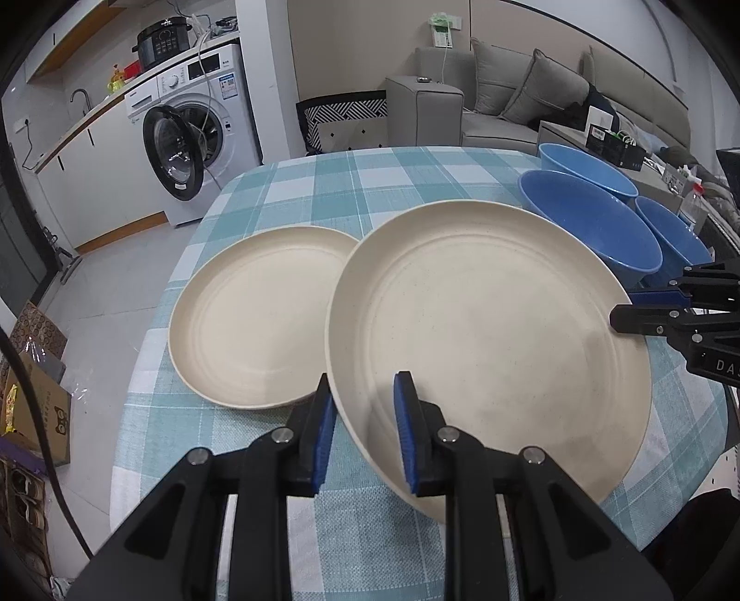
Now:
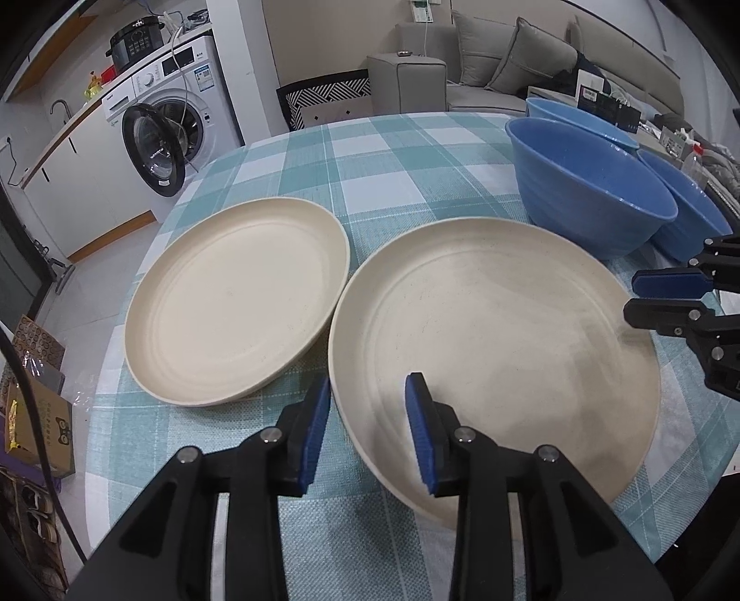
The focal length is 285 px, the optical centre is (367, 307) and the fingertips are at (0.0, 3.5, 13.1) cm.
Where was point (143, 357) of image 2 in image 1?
[189, 362]
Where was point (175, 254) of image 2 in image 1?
[217, 266]
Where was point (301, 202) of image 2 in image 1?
[338, 233]
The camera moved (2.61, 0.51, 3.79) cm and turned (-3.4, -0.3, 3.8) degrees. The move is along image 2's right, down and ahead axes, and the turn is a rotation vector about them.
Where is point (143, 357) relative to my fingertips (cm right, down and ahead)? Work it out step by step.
Match in image 1: (189, 362)
Lens distortion: too large to triangulate
Estimated depth ~ 16.4 cm
Right of the camera ~ -17.1 cm
Down from the camera ~ 3.8 cm
Offset = (right, down, depth) - fingertips = (-17.1, 3.8, 16.4) - (0.0, 3.5, 13.1) = (-17.1, 0.3, 3.3) cm
Is that point where the fingertips would close? no
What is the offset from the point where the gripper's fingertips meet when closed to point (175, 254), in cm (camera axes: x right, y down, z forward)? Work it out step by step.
Match in image 1: (217, 266)
Lens distortion: too large to triangulate
Estimated depth ~ 22.5 cm
Right of the camera ~ -18.5 cm
Down from the camera ~ -5.1 cm
Offset = (right, down, depth) - fingertips = (-18.5, -5.1, 22.5) - (0.0, 3.5, 13.1) = (-18.5, -8.6, 9.4) cm
Is that point where the fingertips would close? no
